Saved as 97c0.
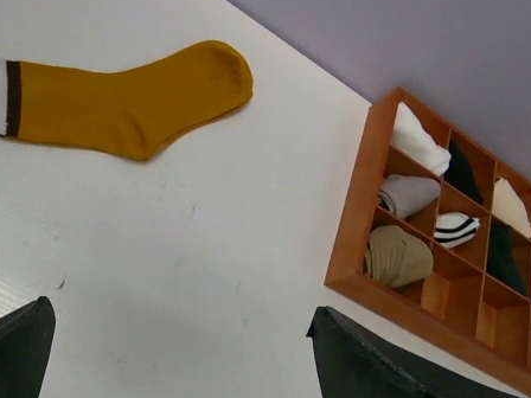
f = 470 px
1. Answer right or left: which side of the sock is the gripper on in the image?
Right
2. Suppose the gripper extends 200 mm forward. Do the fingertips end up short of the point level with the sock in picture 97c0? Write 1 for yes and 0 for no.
1
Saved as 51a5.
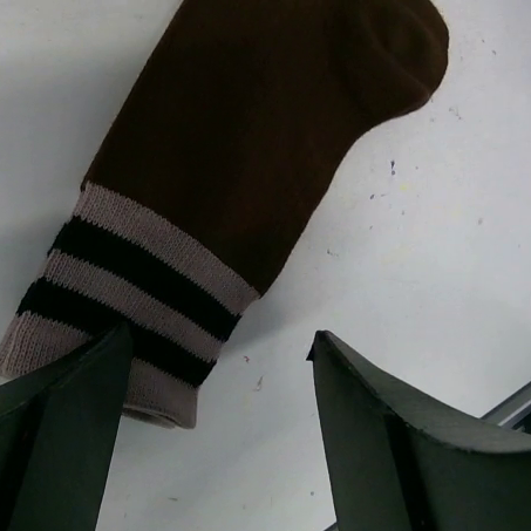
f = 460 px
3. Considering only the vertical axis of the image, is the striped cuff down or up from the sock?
Down
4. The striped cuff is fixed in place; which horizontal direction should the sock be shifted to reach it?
Left
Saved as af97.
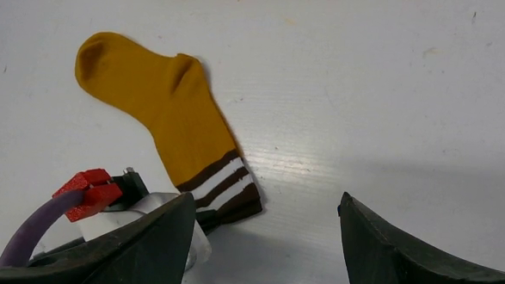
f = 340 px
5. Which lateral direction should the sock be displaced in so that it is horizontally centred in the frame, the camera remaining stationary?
Right
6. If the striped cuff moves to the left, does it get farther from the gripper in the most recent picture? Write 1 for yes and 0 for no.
1
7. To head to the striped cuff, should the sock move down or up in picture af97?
Down
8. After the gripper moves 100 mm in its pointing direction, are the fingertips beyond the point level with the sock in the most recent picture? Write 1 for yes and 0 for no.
0
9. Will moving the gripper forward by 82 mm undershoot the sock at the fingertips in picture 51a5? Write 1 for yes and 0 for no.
0
